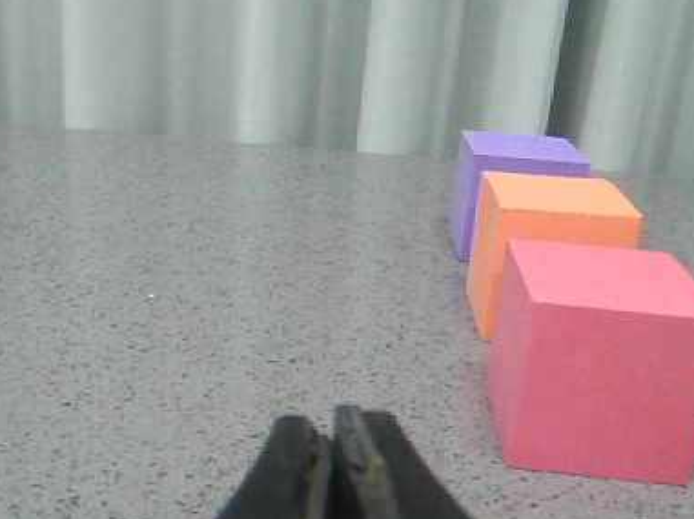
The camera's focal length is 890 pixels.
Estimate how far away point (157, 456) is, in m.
0.288
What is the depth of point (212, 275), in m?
0.436
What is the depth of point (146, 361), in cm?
34.8
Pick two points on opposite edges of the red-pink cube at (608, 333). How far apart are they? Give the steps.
Real size ≈ 8.1 cm
Endpoints: (593, 474), (618, 247)
Size in the image = √((618 − 593)² + (474 − 247)²) = 228 px
